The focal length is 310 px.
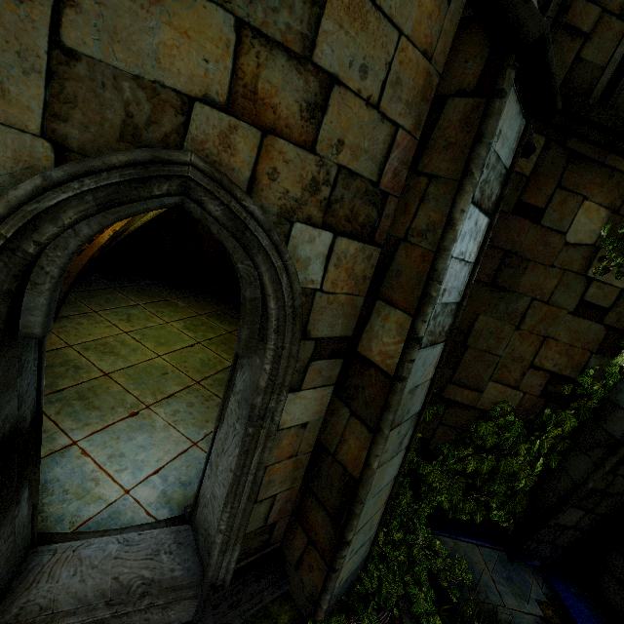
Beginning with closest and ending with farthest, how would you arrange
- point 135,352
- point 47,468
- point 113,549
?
1. point 113,549
2. point 47,468
3. point 135,352

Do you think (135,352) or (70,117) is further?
(135,352)

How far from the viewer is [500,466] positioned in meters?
4.43

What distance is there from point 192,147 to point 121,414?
4815 millimetres

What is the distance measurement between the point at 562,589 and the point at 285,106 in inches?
272

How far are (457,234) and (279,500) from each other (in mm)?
3094

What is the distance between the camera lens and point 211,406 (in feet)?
19.1

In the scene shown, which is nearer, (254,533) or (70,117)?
(70,117)

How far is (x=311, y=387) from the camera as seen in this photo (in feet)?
9.39

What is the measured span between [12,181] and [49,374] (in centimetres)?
509

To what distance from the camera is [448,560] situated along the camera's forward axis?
14.3ft

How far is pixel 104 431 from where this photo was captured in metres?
4.62

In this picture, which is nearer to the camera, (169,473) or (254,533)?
(254,533)

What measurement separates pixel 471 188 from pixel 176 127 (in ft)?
6.12

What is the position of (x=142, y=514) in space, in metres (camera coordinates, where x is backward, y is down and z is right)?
(-3.78, 2.45, -2.05)

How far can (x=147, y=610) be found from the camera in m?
2.90

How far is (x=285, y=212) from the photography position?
2.02 meters

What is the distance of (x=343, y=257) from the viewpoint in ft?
8.11

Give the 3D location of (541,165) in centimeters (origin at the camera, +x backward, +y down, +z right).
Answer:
(-375, -177, 276)

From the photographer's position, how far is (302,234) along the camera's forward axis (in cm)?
216

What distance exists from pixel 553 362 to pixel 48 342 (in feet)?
28.2

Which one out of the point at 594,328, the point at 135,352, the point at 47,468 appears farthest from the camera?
the point at 135,352

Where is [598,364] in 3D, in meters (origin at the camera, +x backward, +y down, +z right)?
(-4.47, 0.75, 4.10)
